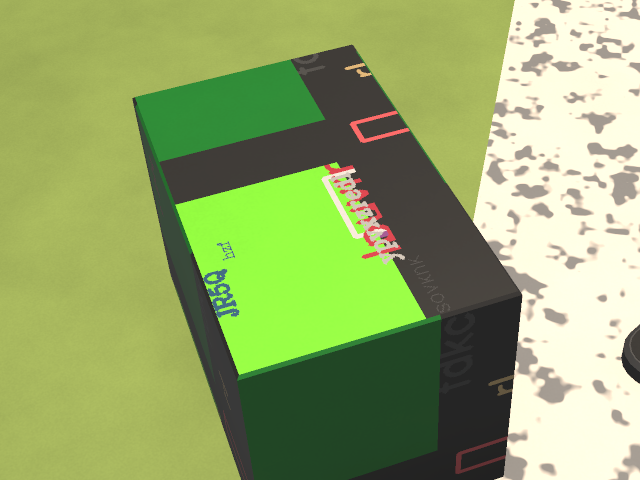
Determine the distance from the box at (330, 277) to the surface at (212, 466). I need it in cm. Return JSON.
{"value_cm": 8.6}
Checking: how far is the box at (330, 277) from my camera right now? I need it in cm. Return JSON.
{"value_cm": 26.1}
Where along the depth axis is the surface at (275, 184), counting from the camera? I need it in cm. Return JSON.
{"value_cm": 28.7}
How far back from the lens is the surface at (228, 107)? I need it in cm. Return JSON.
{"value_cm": 31.3}
Seen from the camera, which is farther off, the surface at (350, 464) or the surface at (248, 63)? Return JSON.
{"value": "surface at (248, 63)"}
What distance is there between the surface at (248, 63) and the surface at (589, 94)? I need it in cm. Return JSON.
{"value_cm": 14.4}
